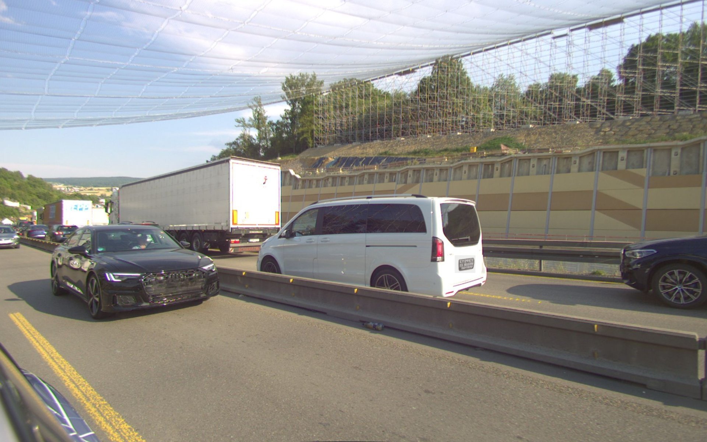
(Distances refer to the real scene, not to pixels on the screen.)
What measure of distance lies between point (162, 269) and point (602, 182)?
170 ft

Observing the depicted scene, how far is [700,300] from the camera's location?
587 cm

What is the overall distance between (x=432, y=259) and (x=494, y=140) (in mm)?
71858

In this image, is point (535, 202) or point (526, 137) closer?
point (535, 202)

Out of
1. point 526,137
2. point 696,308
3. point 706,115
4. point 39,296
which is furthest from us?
point 526,137

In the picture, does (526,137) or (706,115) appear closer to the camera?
(706,115)

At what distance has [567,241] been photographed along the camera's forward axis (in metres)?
9.87

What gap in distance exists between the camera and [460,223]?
5.37 m

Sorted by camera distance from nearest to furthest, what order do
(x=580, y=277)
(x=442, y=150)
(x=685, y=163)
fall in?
(x=580, y=277), (x=685, y=163), (x=442, y=150)

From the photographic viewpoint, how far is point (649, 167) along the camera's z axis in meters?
42.7

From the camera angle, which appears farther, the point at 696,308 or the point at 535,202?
the point at 535,202

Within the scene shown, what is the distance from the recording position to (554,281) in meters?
8.92

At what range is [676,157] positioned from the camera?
135ft

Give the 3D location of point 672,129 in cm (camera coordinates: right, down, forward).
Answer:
(4821, -1300, 5456)

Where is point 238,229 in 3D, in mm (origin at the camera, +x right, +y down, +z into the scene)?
(-4513, 380, 15064)

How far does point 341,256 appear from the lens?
6.73 meters

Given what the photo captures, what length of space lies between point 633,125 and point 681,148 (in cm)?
1962

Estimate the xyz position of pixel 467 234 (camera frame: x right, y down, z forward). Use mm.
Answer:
(1727, 207, 5332)

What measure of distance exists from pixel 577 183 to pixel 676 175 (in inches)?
373

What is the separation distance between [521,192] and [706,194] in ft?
60.5

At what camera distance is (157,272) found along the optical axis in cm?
696

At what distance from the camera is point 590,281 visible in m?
8.74

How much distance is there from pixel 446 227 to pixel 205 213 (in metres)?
13.2
